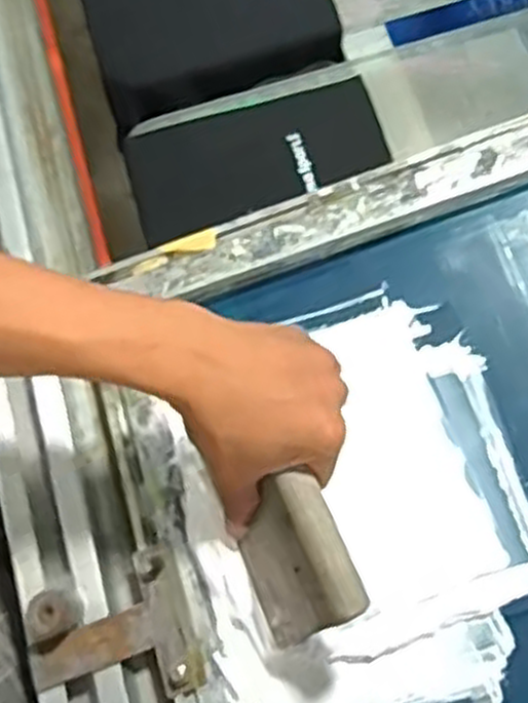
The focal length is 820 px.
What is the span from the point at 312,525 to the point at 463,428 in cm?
13.9

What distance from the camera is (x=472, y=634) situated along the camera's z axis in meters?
0.507

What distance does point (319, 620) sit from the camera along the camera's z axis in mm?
461

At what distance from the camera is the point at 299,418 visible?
0.429m

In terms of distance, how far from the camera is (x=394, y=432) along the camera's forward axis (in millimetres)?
541

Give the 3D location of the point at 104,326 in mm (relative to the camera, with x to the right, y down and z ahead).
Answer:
(-73, -13, 396)

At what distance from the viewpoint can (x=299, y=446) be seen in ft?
1.430

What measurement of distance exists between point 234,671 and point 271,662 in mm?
24

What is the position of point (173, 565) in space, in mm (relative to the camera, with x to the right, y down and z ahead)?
(-53, 129, 530)

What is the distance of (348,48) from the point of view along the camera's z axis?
0.648m

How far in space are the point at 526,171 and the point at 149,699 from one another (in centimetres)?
41.5

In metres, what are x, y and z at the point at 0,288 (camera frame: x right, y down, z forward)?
(-0.116, -0.029, 0.381)

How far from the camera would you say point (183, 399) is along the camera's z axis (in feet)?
1.372

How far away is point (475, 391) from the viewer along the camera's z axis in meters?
0.533

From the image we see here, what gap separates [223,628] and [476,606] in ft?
0.505

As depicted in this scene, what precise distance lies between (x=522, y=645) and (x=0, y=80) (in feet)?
1.813

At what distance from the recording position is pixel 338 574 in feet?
1.451
